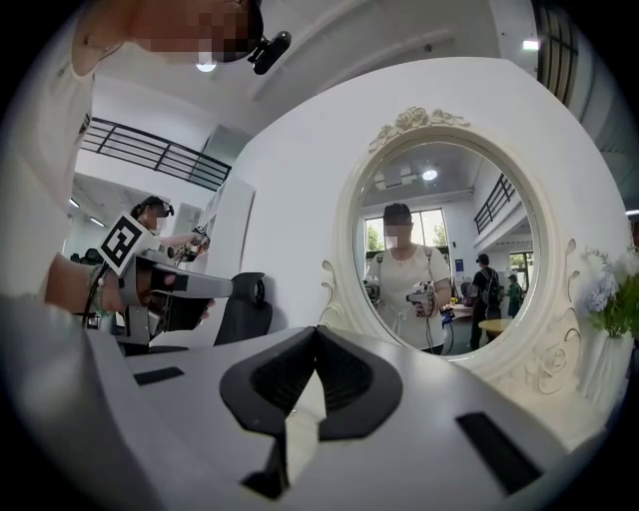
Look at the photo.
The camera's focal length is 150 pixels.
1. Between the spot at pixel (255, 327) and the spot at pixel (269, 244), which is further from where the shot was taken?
The spot at pixel (269, 244)
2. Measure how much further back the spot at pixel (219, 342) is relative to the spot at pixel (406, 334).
~41.0cm
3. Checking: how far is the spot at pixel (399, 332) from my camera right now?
~29.5cm
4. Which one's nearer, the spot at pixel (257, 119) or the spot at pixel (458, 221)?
The spot at pixel (458, 221)
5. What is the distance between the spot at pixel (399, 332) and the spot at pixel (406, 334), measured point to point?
~1.6cm
